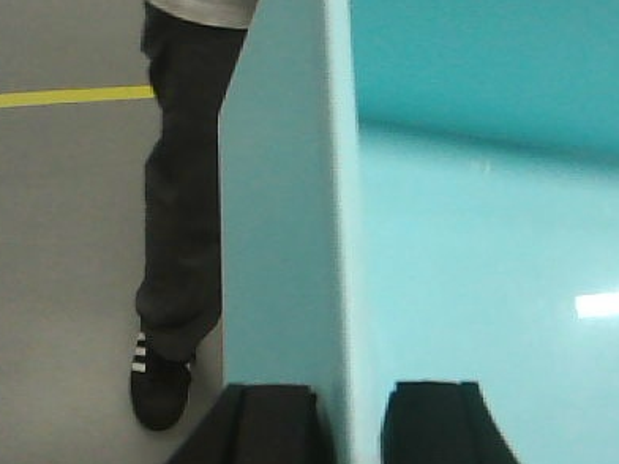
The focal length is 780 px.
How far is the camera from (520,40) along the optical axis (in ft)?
0.830

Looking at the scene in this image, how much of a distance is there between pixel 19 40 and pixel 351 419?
7.331ft

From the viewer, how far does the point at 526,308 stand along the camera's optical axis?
246mm

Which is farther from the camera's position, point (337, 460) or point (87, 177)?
point (87, 177)

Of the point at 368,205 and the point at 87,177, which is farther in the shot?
the point at 87,177

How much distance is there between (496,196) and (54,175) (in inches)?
63.98

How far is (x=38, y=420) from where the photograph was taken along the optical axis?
135.1 centimetres

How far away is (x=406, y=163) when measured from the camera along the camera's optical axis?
26.3 cm

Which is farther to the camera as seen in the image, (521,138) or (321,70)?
(521,138)

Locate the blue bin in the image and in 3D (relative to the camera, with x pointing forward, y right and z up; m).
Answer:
(592,280), at (0.255, 0.093, -0.016)

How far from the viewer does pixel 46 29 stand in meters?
2.202

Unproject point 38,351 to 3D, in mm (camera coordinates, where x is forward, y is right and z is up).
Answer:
(1442, -489, -215)

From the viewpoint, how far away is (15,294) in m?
1.520

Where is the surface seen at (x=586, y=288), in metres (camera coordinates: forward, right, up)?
(0.254, 0.091, -0.018)

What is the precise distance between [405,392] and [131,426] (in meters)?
1.345

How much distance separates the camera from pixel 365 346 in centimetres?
11.8

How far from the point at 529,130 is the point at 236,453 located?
20.8cm

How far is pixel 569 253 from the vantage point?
10.14 inches
